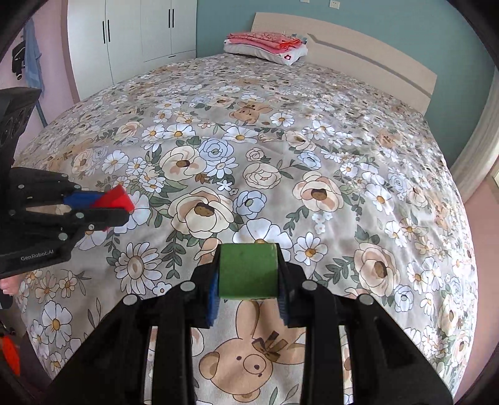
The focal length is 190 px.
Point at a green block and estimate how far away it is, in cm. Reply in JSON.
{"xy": [248, 266], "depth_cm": 9.4}
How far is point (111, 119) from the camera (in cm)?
46.5
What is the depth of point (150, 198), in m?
0.280
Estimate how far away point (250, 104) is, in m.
0.518
